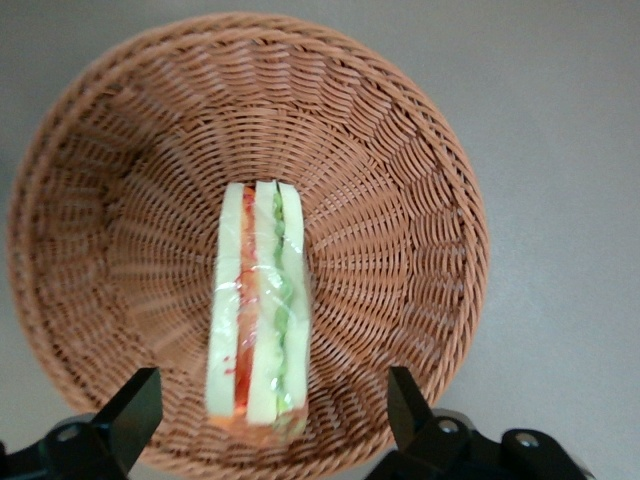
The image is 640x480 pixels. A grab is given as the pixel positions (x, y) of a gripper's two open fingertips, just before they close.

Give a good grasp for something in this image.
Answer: [[202, 338], [322, 339]]

